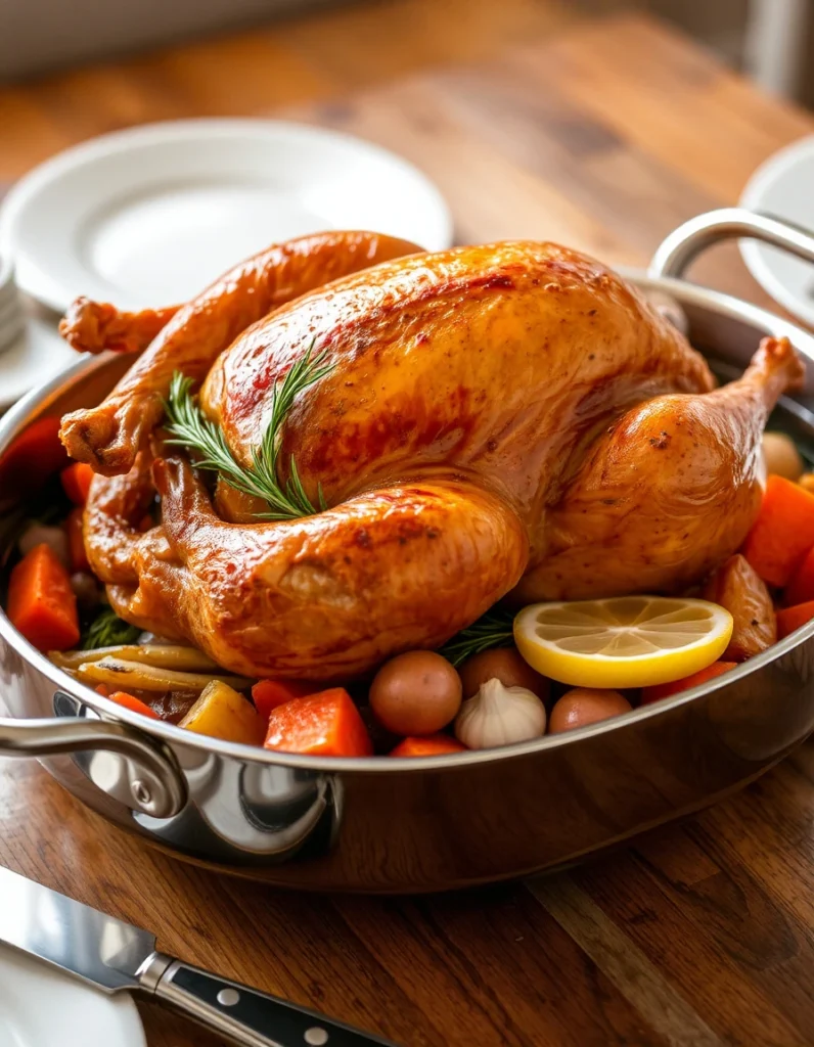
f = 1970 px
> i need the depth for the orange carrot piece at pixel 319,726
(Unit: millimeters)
Estimated at 679 mm.
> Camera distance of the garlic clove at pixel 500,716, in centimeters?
70.0 cm.
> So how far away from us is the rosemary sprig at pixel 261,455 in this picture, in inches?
Around 28.6 in.
